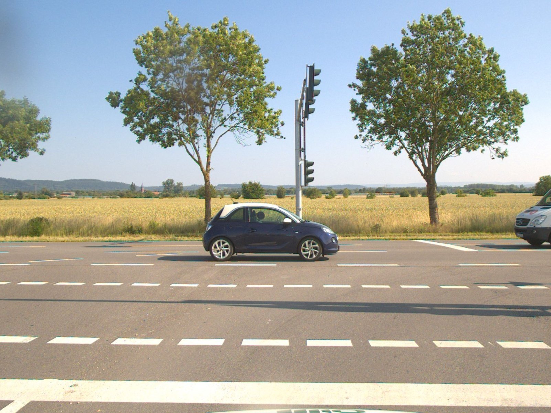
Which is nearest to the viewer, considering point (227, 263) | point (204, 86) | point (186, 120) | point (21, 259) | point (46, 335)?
point (46, 335)

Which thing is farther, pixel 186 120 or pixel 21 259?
pixel 186 120

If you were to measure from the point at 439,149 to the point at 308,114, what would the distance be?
13822 mm

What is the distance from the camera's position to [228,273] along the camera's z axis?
38.6ft

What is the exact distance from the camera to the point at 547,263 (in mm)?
13544

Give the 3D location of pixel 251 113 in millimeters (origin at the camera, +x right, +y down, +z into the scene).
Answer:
(-1392, -5094, 31767)

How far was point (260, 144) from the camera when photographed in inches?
1405

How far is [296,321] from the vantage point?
7.08m

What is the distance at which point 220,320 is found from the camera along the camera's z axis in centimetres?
704

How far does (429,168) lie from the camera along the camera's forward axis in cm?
3431

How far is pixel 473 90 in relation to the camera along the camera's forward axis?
118ft

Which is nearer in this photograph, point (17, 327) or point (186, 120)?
point (17, 327)

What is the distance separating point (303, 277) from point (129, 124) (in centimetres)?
2435

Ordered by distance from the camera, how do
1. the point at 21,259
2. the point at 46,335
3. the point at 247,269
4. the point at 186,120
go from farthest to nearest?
1. the point at 186,120
2. the point at 21,259
3. the point at 247,269
4. the point at 46,335

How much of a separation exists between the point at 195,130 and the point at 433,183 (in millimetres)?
15896

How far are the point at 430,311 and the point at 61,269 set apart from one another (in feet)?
28.0

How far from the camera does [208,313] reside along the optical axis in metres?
7.49

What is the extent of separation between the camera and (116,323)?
6.95 meters

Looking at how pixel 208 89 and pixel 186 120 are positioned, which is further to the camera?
pixel 186 120

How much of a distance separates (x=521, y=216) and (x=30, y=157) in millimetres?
32467

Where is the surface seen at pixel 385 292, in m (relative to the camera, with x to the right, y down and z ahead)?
(1.83, 1.36, 9.20)

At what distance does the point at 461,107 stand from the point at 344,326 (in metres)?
27.5

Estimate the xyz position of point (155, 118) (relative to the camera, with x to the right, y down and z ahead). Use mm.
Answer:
(-7126, -5023, 33370)
